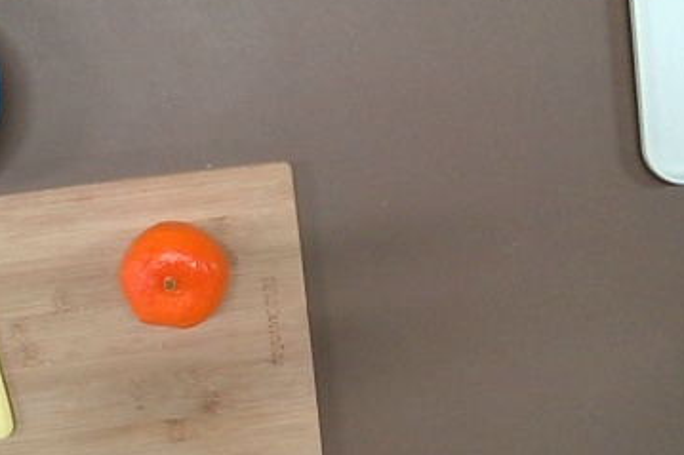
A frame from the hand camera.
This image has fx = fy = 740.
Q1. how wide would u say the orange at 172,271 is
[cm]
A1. roughly 7.2 cm

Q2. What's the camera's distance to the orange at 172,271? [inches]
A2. 19.2 in, roughly.

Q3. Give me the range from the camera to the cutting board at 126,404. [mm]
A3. 558 mm or so.

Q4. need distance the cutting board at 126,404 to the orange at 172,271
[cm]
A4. Estimated: 13.4 cm.

